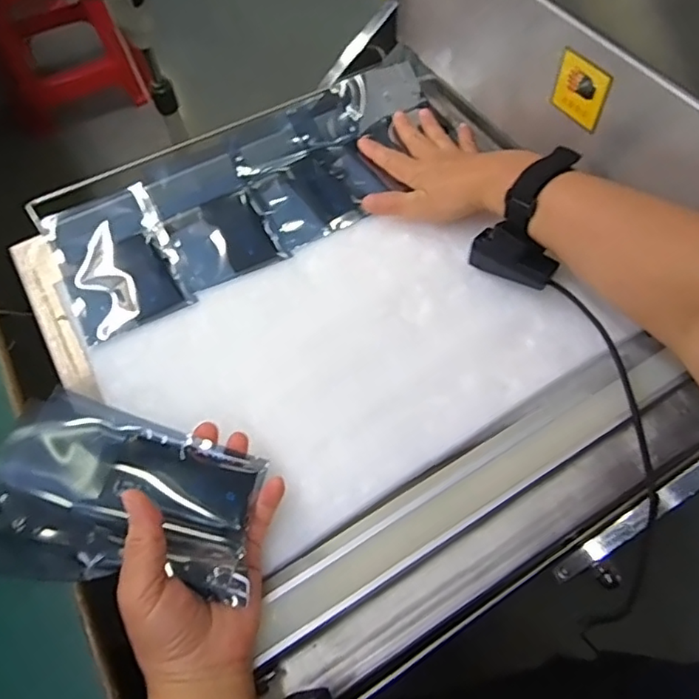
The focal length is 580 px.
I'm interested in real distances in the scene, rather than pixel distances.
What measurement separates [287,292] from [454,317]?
14.4 cm

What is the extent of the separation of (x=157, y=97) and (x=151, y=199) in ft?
2.409

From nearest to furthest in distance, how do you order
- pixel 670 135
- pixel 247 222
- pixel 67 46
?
pixel 670 135 < pixel 247 222 < pixel 67 46

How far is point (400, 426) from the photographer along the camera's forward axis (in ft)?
1.427

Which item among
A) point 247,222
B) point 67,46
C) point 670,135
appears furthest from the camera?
point 67,46

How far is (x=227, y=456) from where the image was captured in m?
0.384

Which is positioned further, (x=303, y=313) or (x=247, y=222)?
(x=247, y=222)

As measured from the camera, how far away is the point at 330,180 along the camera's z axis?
22.15 inches

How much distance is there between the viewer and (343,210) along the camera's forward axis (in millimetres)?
551

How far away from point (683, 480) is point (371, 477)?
8.82 inches

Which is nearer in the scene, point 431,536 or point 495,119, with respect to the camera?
point 431,536

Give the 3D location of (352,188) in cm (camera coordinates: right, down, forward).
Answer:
(0.3, -15.8, 56.2)

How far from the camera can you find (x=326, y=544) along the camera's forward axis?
0.392 m

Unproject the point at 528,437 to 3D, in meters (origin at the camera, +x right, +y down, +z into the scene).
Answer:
(0.136, 0.066, 0.436)

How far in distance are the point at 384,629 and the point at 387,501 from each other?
0.085 m

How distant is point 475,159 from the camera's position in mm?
481

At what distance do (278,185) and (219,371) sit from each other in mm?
206

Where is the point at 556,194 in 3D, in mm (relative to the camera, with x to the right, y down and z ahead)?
(155, -116, 431)

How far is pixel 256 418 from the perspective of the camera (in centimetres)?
43.3

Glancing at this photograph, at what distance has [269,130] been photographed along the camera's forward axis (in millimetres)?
577

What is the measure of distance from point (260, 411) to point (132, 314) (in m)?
0.148

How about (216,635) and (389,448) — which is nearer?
(216,635)

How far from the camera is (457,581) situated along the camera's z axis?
0.412 m
